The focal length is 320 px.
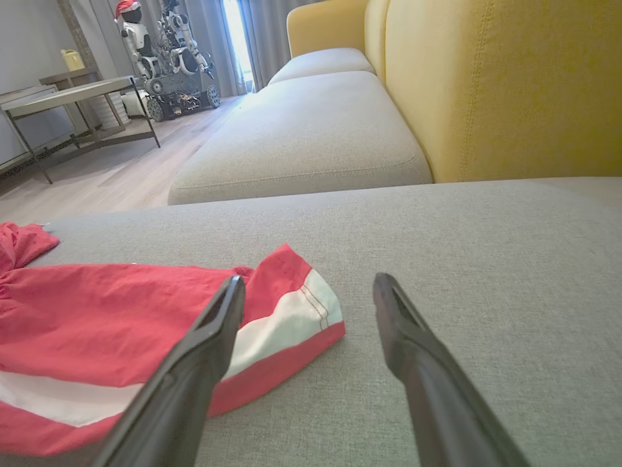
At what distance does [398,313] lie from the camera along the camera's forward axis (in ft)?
0.29

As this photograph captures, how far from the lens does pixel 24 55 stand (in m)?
2.52

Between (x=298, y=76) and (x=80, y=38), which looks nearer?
(x=298, y=76)

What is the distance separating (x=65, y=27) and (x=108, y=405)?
4.04m

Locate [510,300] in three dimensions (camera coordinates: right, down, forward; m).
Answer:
(0.153, 0.051, 0.241)

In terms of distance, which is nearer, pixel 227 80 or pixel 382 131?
pixel 382 131

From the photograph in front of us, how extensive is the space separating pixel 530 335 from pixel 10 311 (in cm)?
38.6

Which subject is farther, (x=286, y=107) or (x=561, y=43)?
(x=286, y=107)

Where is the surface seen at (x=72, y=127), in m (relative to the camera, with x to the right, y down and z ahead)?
(-1.931, -0.861, 2.568)

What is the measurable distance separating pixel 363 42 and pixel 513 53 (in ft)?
8.00

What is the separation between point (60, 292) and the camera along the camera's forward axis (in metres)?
0.24

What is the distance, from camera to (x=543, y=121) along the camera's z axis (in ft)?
1.64

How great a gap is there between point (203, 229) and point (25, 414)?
0.26 m

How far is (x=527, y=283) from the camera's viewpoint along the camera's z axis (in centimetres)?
25.4

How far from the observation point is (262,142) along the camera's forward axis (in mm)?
745

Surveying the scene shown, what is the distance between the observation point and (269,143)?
0.74 meters

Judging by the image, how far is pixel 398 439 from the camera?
17.4 cm

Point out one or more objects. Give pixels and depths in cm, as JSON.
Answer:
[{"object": "yellow upholstered backrest", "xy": [538, 85], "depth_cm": 47.5}]
